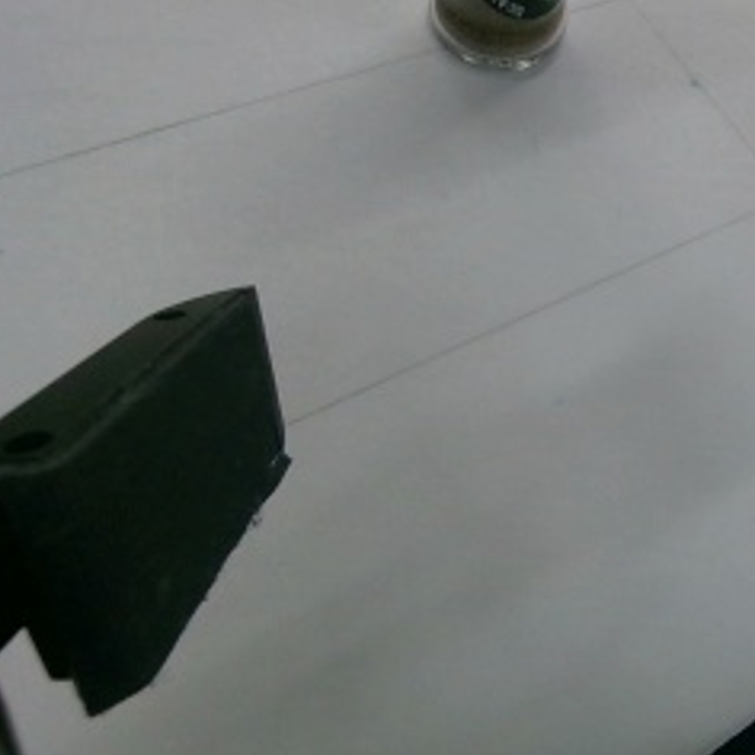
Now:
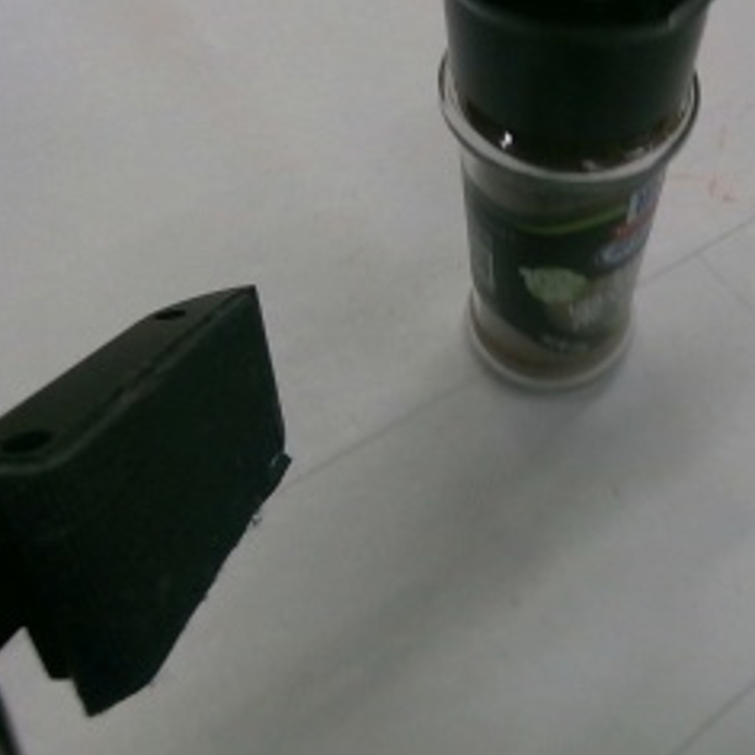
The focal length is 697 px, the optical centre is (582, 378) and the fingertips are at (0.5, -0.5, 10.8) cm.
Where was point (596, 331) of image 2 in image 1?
out of view
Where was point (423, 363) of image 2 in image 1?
[391, 34]
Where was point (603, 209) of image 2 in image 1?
out of view
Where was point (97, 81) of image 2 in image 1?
out of view
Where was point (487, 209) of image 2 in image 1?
out of view
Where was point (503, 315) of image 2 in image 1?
out of view
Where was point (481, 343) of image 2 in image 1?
[439, 19]
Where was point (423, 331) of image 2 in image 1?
[393, 13]
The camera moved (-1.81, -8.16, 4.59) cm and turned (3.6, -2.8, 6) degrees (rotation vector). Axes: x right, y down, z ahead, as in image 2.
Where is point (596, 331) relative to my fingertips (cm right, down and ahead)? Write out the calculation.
Same point in image 1: out of view, so can't triangulate
Estimated depth ≈ 15.2 cm
Right of the camera = (x - centre x) · depth / focal length = (596 - 582) · 15.2 / 697 = 0.3 cm
Down from the camera = (y - centre y) · depth / focal length = (331 - 378) · 15.2 / 697 = -1.0 cm
From the fingertips = (right, down, depth) - fingertips = (0.3, -1.0, 15.2) - (0.5, -0.5, 10.8) = (-0.2, -0.5, 4.4) cm
Between the fingers? no
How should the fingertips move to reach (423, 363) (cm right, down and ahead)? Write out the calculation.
Same point in image 1: (391, 34)
Lens distortion: small
With the camera's turn undone = (391, 34) rotated by (-3.6, 2.8, -6) degrees = (401, 110)
Disparity in y = 110 - 363 = -253 px
Pixels from centre = 110 - 378 = -268 px
Depth = (focal length · move down - pixels from centre · move ahead) / disparity = (697 · (-8.16) - (-268) · 4.59) / (-253) = (-5687.52 - (-1230.12)) / (-253) = -4457.4 / (-253) = 17.6 cm
Right of the camera = (x - centre x) · depth / focal length = (423 - 582) · 17.6 / 697 = -4.0 cm
Down from the camera = (y - centre y) · depth / focal length = (363 - 378) · 17.6 / 697 = -0.4 cm
From the fingertips = (right, down, depth) - fingertips = (-4.0, -0.4, 17.6) - (0.5, -0.5, 10.8) = (-4.5, 0.1, 6.8) cm
Between the fingers? no
